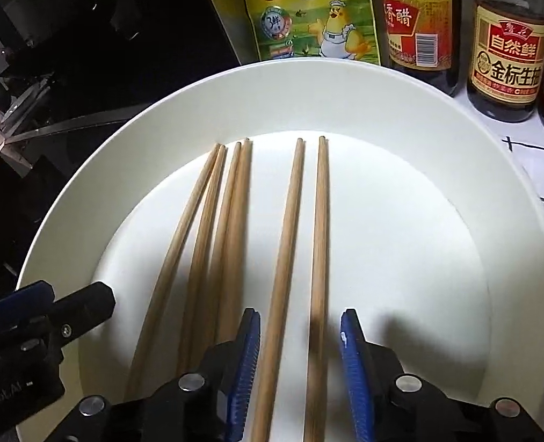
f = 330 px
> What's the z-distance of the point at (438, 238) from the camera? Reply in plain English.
The point at (438, 238) lies at roughly 6.4 inches from the camera.
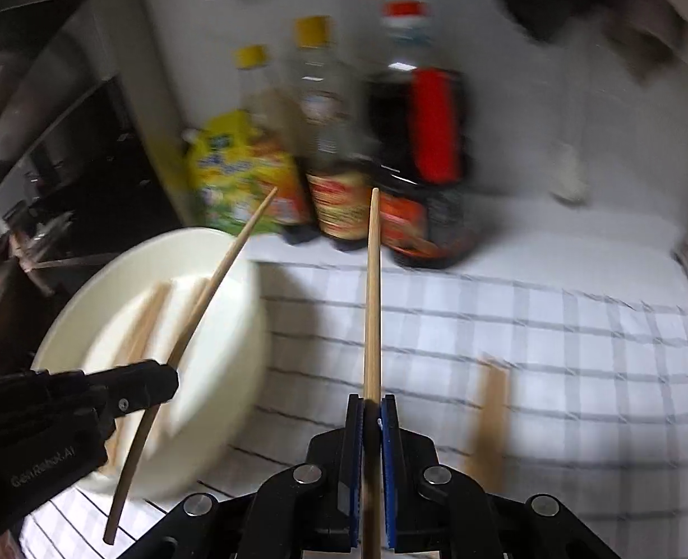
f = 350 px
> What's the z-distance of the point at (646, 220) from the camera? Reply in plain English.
The point at (646, 220) lies at roughly 11.7 inches from the camera.
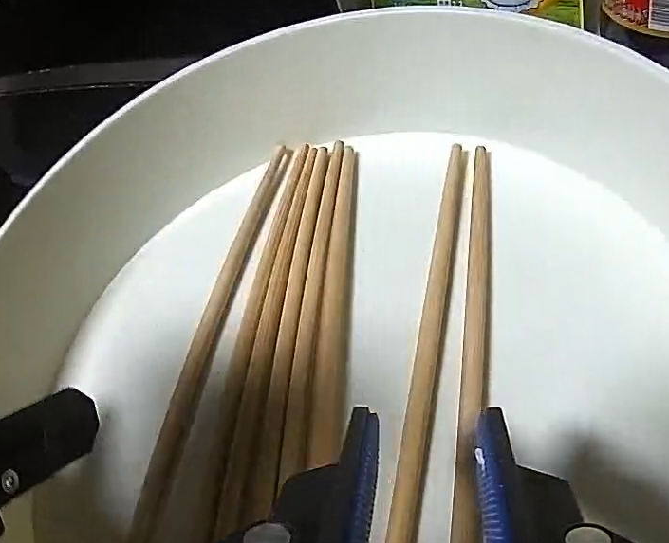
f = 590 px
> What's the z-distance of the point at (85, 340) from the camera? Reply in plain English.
The point at (85, 340) lies at roughly 9.5 inches from the camera.
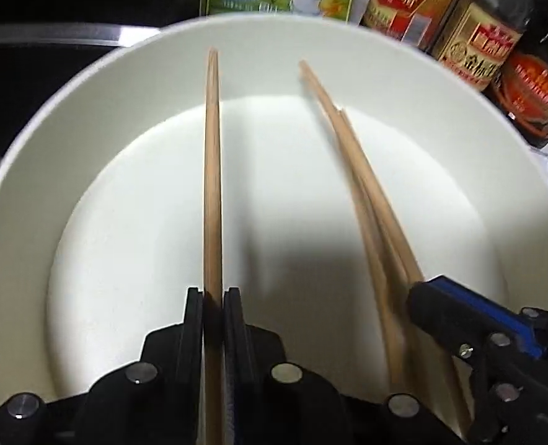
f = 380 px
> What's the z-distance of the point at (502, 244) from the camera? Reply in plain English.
The point at (502, 244) lies at roughly 8.6 inches from the camera.
